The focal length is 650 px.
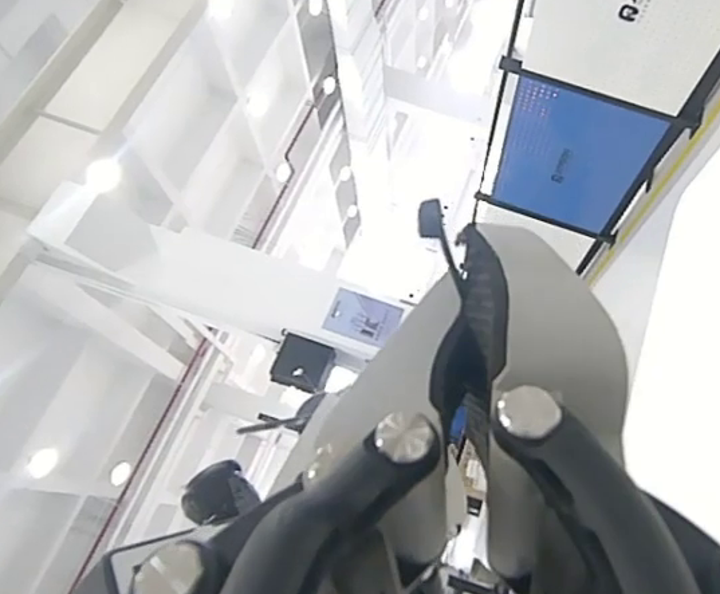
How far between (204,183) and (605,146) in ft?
15.899

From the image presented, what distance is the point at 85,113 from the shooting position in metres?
5.237

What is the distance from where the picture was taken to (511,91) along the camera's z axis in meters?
3.187

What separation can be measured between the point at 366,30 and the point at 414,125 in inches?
48.64

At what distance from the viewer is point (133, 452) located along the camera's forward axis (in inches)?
308.98

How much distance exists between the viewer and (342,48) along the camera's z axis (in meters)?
7.114

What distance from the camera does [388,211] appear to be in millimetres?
7305

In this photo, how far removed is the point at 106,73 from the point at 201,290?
6.404 ft

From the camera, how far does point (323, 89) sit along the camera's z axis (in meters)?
7.586

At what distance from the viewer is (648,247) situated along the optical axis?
3.019m

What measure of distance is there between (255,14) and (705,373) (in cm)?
705.9

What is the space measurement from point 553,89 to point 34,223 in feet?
12.584

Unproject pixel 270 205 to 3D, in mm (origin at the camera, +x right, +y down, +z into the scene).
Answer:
(-962, -1159, 7792)

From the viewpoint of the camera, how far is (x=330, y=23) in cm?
719.7

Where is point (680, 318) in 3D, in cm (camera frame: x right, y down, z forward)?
(30.5, 1.9, 52.0)

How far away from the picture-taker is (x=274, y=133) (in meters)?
7.437

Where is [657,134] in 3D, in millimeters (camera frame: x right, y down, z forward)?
(1607, -869, 2935)
